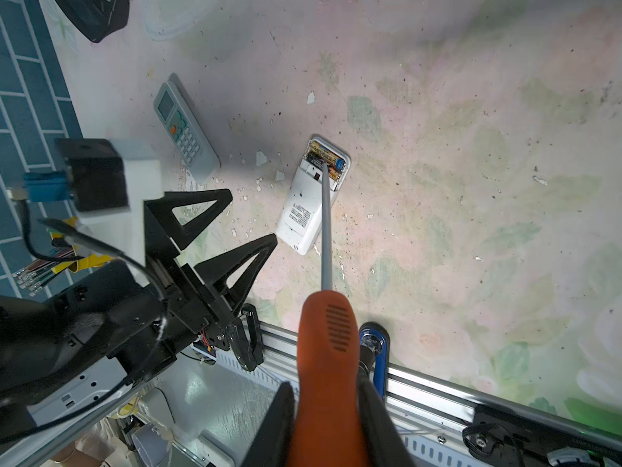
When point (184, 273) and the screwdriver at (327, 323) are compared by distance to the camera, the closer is the screwdriver at (327, 323).
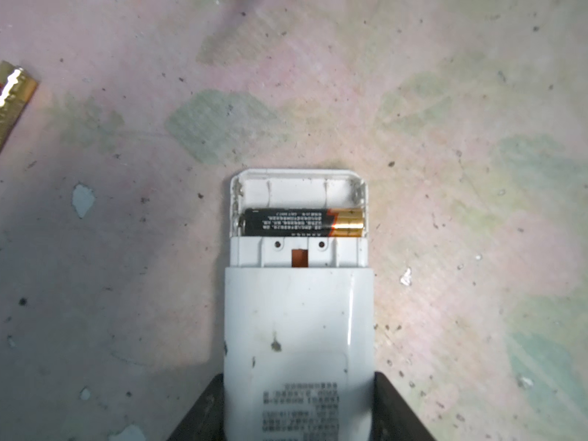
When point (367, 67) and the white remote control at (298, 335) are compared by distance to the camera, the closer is the white remote control at (298, 335).
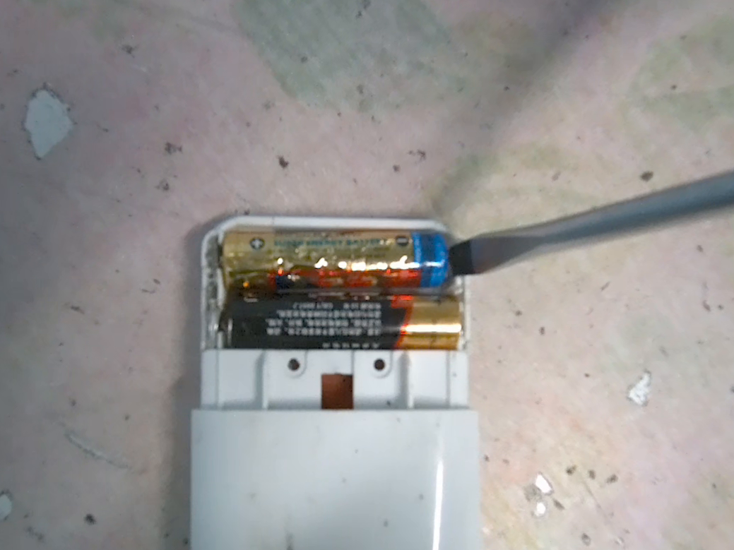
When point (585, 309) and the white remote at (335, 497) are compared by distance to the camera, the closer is the white remote at (335, 497).
